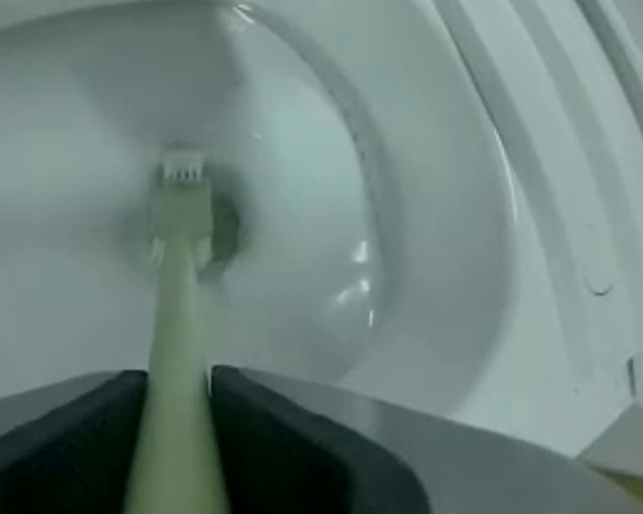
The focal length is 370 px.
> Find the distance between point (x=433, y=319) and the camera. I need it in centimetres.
Somewhere near 22.1 centimeters.
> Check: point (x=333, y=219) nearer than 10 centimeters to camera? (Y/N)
N.
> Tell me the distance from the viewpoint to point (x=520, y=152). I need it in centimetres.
About 18.2 centimeters from the camera.
